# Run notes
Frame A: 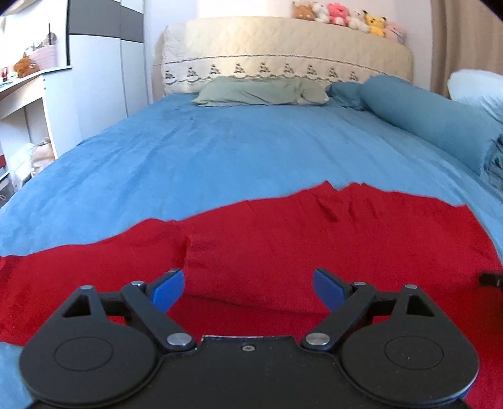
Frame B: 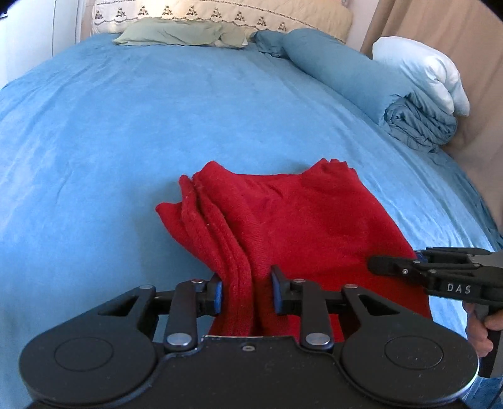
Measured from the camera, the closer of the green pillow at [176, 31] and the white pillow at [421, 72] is the white pillow.
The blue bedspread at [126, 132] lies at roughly 287 millimetres from the camera.
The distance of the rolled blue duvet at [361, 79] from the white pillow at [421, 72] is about 230 millimetres.
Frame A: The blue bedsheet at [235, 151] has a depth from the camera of 486 millimetres.
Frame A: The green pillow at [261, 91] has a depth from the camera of 1028 millimetres.
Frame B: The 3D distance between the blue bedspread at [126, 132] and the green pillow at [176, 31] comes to 977 millimetres.
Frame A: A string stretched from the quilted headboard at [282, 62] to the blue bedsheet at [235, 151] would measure 1175 millimetres.
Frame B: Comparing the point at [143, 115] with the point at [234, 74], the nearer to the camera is the point at [143, 115].
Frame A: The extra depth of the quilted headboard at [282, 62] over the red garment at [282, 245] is 1006 millimetres.
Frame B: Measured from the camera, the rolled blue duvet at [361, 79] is 581 millimetres away.
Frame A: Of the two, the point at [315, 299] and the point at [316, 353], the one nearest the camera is the point at [316, 353].
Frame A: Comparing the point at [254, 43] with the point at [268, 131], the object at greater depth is the point at [254, 43].
